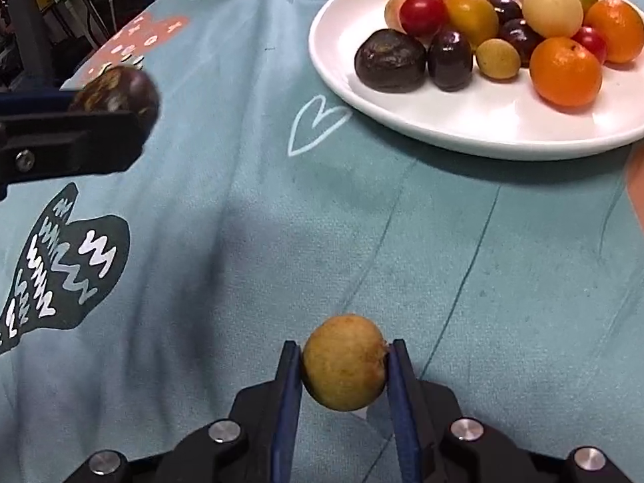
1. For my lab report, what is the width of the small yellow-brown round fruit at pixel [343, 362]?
About 2.4 cm.
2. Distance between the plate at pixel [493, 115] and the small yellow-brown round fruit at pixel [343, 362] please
About 17.2 cm.
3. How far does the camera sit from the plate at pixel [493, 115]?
About 21.5 cm.
